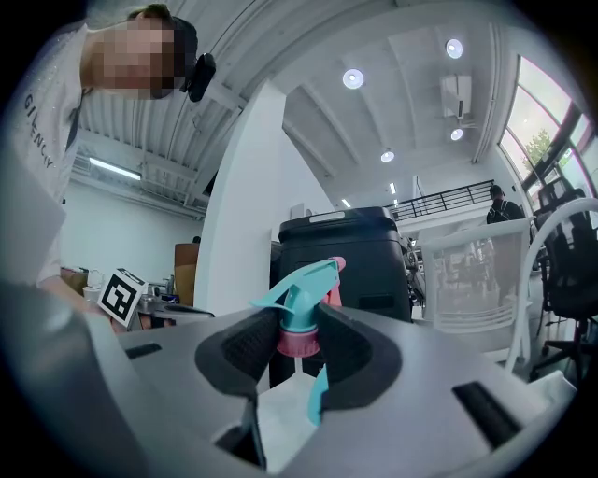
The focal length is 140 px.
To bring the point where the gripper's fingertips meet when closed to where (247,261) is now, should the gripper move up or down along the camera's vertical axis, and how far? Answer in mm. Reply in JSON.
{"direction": "down", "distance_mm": 37}

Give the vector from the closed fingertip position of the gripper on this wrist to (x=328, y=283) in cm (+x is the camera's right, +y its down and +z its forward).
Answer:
(3.1, -1.6, 0.1)

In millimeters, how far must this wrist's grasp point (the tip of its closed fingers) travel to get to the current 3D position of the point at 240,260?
412

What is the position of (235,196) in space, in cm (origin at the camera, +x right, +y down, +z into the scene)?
(-23.4, -15.2, 49.4)

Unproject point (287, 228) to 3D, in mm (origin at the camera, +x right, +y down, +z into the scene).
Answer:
(-44, -35, 562)

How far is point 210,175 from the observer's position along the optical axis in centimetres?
202.0

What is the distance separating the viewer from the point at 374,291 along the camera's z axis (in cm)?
41.8

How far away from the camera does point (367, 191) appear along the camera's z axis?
210.81 inches

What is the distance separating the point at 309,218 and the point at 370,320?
1.524 ft

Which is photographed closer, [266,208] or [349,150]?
[266,208]

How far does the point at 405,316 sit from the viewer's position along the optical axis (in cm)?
37.1

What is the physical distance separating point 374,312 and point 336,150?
5.663 metres

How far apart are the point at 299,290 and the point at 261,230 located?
496mm

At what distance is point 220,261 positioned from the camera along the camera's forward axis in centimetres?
41.0

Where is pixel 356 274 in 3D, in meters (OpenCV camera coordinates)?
(0.199, 0.131, 0.456)

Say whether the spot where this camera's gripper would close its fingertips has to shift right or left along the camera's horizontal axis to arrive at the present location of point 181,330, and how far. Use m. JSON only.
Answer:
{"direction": "left", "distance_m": 0.050}

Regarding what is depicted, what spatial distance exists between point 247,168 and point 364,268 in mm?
611

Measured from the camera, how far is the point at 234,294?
0.427 meters

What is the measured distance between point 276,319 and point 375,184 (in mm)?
6260

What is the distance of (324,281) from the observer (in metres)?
0.107

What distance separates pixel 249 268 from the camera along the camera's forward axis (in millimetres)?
491

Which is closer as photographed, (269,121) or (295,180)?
(269,121)

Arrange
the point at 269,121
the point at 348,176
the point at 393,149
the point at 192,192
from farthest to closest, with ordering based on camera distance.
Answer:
the point at 348,176 > the point at 393,149 > the point at 192,192 > the point at 269,121

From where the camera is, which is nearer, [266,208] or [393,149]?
[266,208]

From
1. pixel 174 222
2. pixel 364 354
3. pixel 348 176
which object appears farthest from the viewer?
pixel 348 176

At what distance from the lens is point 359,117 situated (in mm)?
3446

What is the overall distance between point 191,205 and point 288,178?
8.177 feet
